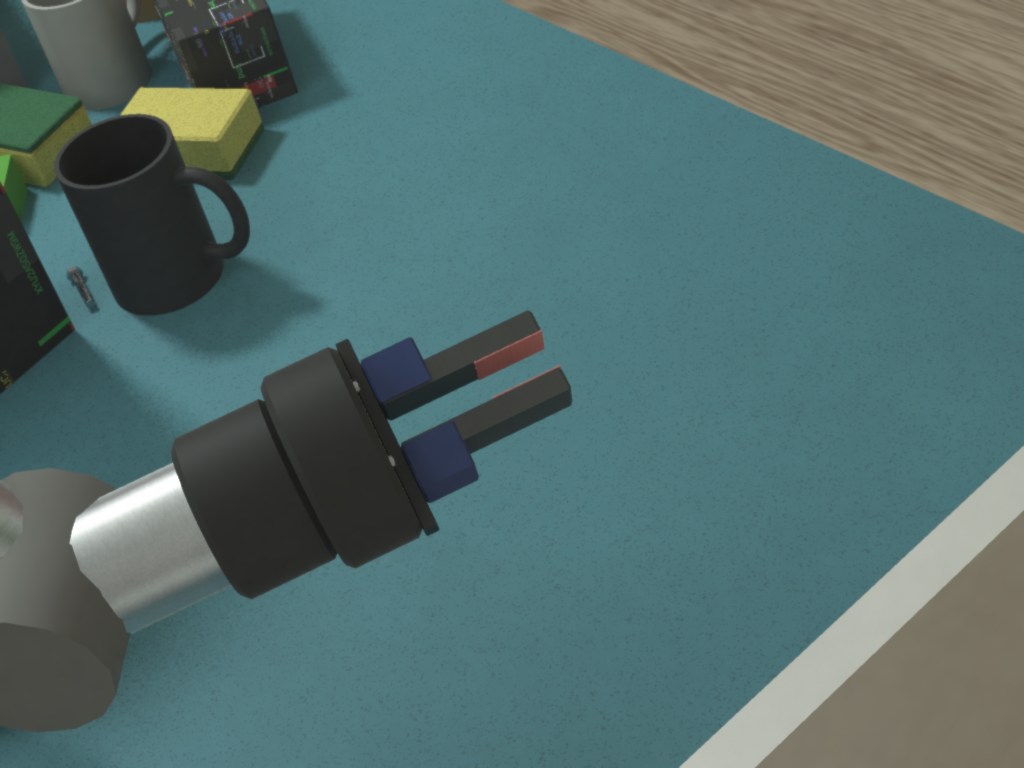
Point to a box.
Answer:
(228, 46)

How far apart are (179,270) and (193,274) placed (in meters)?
0.011

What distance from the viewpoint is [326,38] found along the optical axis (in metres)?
1.219

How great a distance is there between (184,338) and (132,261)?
0.055 meters

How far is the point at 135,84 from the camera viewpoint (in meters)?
1.209

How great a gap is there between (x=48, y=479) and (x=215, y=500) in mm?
75

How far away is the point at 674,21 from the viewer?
2.479 m

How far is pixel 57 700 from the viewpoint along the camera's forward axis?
2.089 ft

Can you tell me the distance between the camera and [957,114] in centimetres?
219.5

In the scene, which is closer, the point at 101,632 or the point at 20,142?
the point at 101,632

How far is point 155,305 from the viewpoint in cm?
101.9

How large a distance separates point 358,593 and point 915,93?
161.8 centimetres

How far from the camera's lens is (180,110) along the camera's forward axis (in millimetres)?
1121

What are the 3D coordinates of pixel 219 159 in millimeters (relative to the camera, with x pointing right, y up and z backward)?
(-194, 149, -1101)

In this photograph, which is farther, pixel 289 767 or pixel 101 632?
pixel 289 767

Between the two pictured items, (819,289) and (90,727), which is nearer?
(90,727)

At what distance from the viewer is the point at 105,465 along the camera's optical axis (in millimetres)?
937

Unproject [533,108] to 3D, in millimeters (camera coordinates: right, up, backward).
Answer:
(14, 183, -1106)
